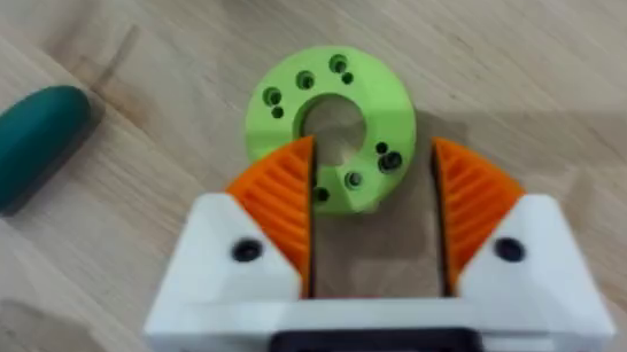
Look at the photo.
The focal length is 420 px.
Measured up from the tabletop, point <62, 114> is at 24 mm.
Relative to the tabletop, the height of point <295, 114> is 20 mm.
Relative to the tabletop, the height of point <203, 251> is 123 mm.
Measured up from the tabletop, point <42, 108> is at 29 mm.
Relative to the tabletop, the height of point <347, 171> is 20 mm.
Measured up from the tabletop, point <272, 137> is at 20 mm.
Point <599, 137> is 0 mm above the tabletop.
